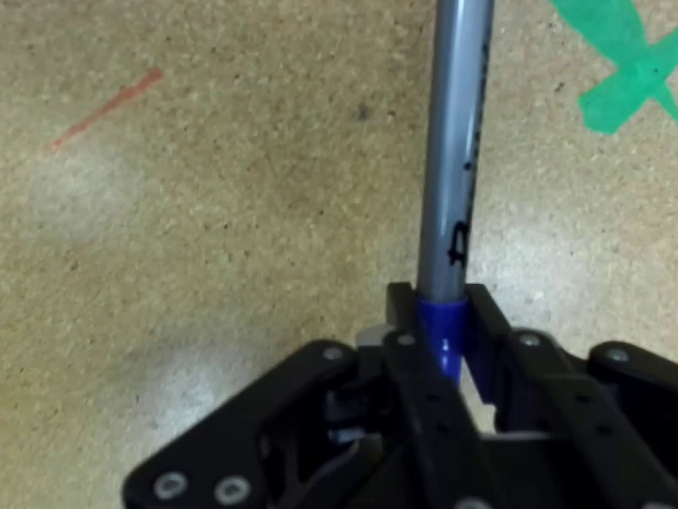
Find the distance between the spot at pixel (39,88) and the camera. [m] 0.178 m.
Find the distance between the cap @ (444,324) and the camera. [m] 0.156 m.
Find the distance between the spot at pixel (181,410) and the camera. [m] 0.234 m.
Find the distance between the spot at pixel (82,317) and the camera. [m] 0.213 m.
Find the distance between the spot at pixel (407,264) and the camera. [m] 0.209 m.
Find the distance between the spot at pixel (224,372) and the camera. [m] 0.226 m.
